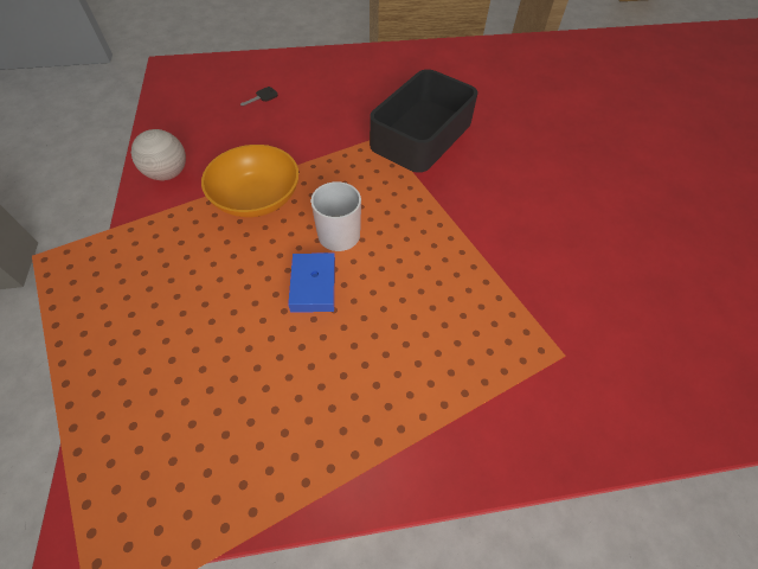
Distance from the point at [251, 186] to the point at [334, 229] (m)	0.157
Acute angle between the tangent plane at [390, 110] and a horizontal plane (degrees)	90
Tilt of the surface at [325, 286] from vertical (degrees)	90
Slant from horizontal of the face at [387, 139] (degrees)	90
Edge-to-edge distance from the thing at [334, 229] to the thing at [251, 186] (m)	0.039
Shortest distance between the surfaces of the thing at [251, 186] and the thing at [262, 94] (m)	0.138
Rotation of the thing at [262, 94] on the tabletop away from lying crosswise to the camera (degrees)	40
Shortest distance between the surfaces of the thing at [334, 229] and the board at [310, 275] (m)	0.014
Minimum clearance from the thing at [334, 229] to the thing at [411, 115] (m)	0.117
